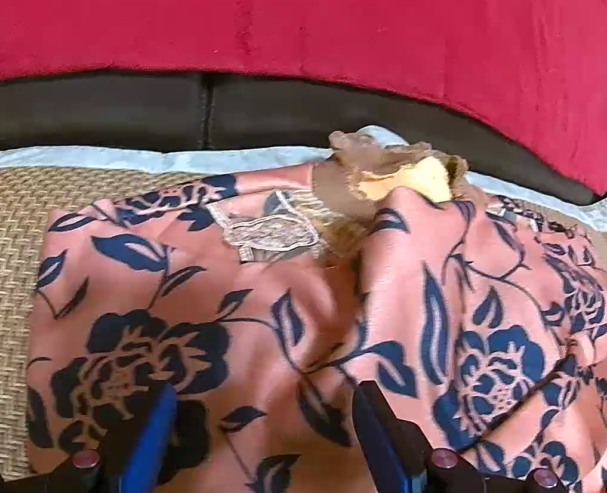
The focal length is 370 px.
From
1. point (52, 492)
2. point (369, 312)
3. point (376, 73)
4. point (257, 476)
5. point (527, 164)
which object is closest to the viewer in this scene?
point (52, 492)

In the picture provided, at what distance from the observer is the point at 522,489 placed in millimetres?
65

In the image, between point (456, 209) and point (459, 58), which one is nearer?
point (456, 209)

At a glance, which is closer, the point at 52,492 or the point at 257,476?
the point at 52,492

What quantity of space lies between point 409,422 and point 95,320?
0.432ft

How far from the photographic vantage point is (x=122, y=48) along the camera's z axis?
0.787 feet

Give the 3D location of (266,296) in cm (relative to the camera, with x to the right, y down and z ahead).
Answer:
(-1.7, 2.3, 16.5)

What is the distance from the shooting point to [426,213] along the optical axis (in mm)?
187

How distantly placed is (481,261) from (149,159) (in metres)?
0.248

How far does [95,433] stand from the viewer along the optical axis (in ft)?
0.346

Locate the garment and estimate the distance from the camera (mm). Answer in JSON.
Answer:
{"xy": [275, 337], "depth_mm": 148}

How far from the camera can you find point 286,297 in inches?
6.46

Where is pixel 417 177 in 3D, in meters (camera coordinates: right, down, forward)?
(0.079, -0.048, 0.242)

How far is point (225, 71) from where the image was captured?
27.6cm

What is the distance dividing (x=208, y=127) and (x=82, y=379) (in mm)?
244

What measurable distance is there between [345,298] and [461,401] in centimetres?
7.2

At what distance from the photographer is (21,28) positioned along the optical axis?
19.5 cm

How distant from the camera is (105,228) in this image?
0.172 meters
